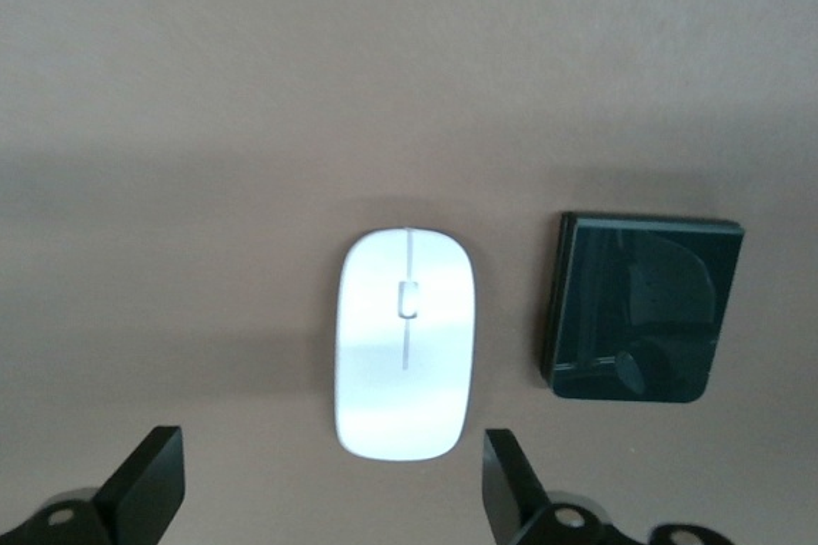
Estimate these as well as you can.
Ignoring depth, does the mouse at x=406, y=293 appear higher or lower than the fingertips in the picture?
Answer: higher
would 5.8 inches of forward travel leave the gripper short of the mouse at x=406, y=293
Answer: no
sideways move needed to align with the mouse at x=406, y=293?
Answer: right 26 millimetres
